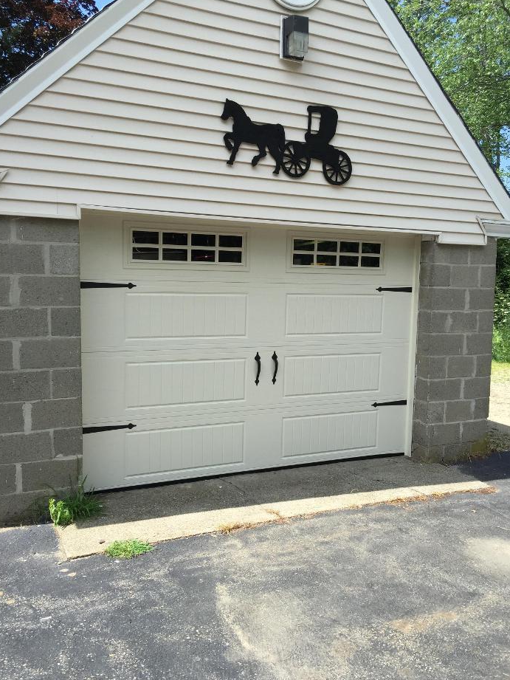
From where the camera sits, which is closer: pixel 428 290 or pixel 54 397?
pixel 54 397

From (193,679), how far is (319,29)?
5162 millimetres

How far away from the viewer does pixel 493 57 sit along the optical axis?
53.9 feet

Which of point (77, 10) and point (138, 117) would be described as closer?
point (138, 117)

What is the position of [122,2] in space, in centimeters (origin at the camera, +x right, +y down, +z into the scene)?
(-101, -256, 442)

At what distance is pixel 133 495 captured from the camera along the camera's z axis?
16.7ft

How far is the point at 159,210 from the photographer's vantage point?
185 inches

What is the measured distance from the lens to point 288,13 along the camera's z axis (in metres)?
5.12

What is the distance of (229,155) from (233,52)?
851mm

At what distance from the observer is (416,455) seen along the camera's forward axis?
636 cm

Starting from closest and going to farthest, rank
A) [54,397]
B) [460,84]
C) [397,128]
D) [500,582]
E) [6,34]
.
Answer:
[500,582] → [54,397] → [397,128] → [6,34] → [460,84]

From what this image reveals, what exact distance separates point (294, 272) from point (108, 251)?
1.84 m

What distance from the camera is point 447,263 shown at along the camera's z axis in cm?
615

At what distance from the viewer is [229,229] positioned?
543cm

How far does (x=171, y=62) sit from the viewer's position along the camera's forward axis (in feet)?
15.3

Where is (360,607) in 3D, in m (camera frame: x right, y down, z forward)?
(0.63, 1.59, 3.47)

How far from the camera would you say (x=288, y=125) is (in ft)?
17.1

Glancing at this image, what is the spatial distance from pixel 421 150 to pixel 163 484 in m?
4.12

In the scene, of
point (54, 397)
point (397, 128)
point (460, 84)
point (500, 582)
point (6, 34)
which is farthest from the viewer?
point (460, 84)

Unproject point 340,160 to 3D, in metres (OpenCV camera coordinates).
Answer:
(0.80, -1.68, 5.45)

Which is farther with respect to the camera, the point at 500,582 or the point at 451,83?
the point at 451,83

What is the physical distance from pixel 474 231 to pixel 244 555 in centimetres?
419

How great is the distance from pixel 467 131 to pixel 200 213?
310 centimetres
